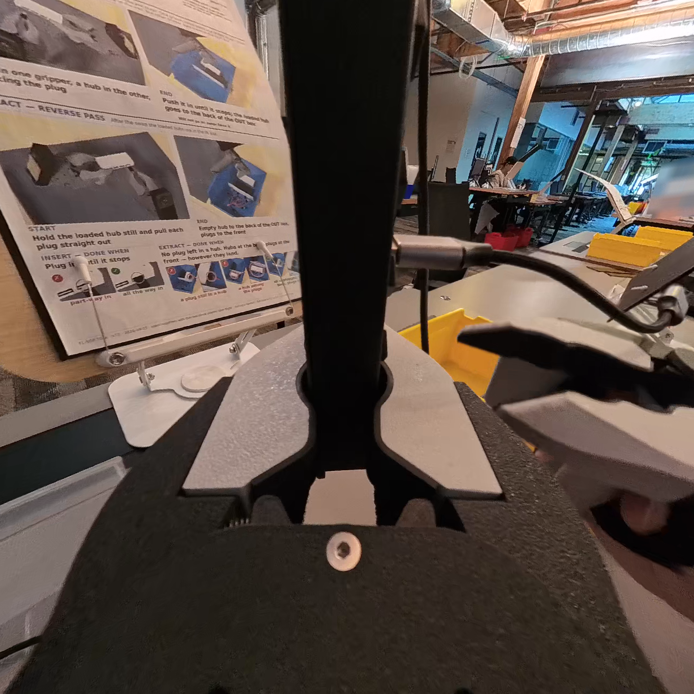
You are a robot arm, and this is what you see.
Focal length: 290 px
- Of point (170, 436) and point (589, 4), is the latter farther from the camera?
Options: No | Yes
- Yes
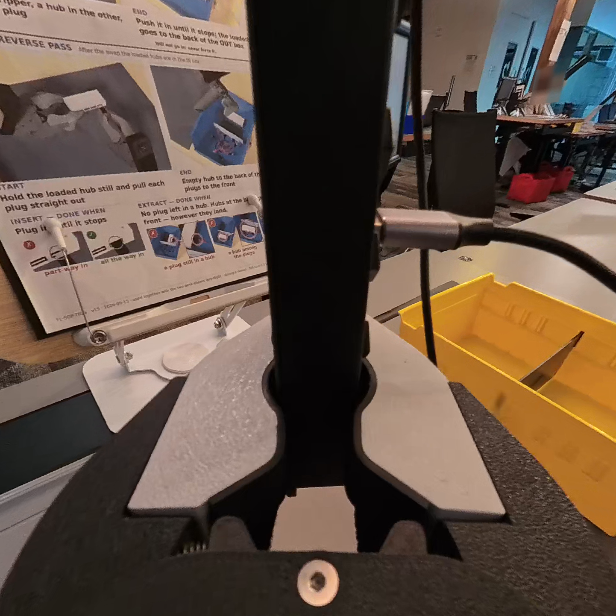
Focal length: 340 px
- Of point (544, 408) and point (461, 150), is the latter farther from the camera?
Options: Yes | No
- Yes
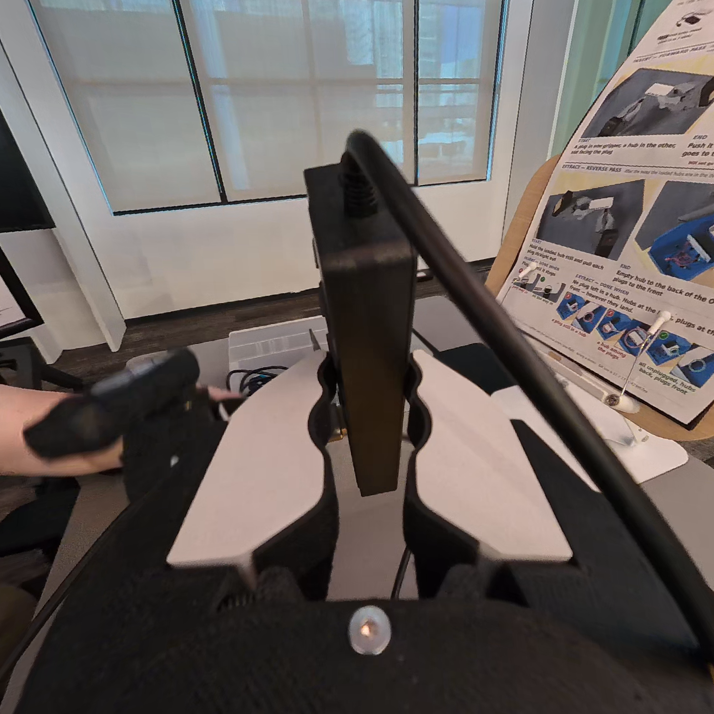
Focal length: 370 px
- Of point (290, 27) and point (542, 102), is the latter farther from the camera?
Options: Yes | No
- Yes
